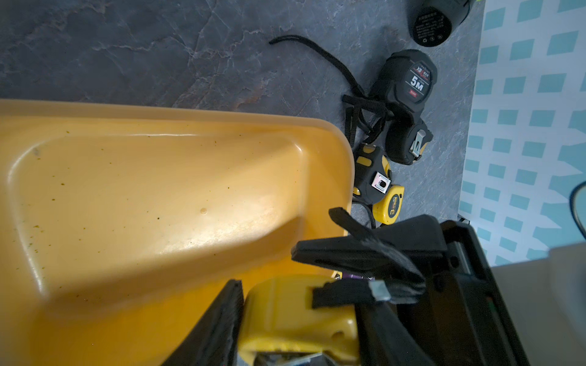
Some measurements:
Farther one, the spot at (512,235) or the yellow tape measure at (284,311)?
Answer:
spot at (512,235)
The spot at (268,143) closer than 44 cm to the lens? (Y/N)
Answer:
Y
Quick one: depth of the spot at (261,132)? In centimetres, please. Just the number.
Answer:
19.7
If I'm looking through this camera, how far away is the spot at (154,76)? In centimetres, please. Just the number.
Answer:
14.8
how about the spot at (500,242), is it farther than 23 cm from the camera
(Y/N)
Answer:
Y
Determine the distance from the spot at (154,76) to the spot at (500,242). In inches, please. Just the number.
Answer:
29.3
